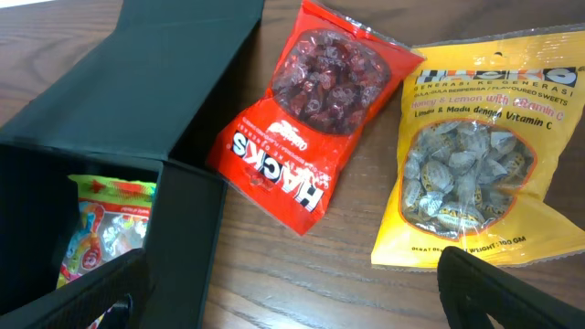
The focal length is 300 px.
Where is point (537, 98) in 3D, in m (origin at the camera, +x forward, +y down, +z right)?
(0.176, -0.039, 0.149)

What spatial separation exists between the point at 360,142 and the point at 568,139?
124 mm

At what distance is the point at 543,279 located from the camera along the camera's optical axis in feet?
0.59

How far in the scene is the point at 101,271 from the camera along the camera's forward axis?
76 millimetres

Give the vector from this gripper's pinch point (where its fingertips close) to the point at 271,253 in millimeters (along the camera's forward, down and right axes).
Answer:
(147, 39, -15)

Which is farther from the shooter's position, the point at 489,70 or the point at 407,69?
the point at 407,69

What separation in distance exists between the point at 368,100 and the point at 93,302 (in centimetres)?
19.4

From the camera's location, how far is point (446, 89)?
0.20m

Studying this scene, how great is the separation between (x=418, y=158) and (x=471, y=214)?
1.78 inches

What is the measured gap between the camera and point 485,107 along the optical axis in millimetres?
184

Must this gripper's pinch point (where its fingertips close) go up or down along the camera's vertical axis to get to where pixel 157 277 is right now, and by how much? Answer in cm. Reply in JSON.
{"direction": "down", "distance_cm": 4.3}

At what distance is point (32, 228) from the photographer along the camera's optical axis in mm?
295

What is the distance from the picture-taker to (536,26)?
0.21 meters

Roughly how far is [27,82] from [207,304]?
402 millimetres

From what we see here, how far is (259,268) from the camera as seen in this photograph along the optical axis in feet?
0.80

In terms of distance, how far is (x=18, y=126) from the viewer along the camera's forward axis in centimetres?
26.3

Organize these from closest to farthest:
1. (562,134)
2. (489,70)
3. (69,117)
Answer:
(562,134), (489,70), (69,117)

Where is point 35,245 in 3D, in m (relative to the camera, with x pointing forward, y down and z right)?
(0.299, 0.084, -0.259)

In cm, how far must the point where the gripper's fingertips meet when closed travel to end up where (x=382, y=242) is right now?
12.0

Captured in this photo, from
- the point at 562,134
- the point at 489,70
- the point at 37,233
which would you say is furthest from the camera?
the point at 37,233

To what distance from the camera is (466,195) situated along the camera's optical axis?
17.9cm

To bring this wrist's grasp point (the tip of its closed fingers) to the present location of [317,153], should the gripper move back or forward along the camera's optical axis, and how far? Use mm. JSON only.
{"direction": "forward", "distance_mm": 122}

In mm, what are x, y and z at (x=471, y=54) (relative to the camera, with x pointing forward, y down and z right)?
(206, -76, 127)

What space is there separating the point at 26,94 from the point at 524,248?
0.56 meters

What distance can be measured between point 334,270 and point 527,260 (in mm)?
119

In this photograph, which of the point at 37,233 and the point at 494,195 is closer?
the point at 494,195

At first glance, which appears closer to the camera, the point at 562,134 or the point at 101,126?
the point at 562,134
